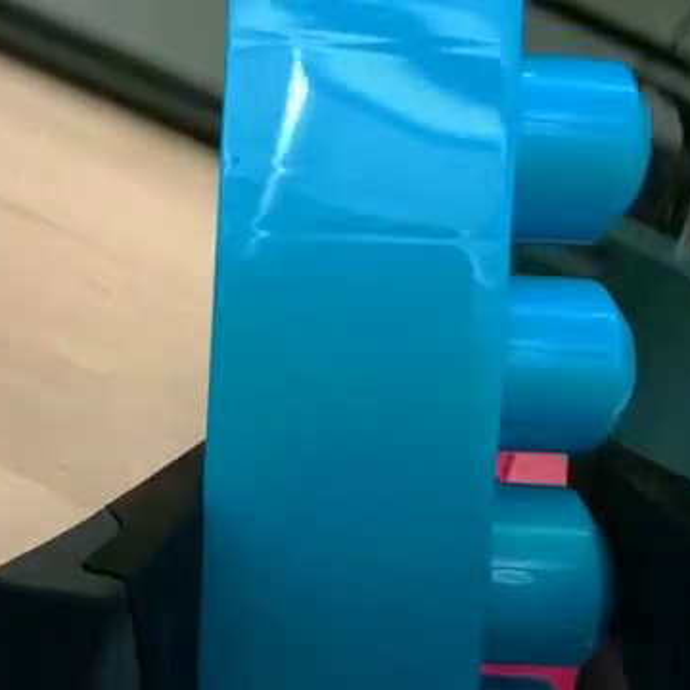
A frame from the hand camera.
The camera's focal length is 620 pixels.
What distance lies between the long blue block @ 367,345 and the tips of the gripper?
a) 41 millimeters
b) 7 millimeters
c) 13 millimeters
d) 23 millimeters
a
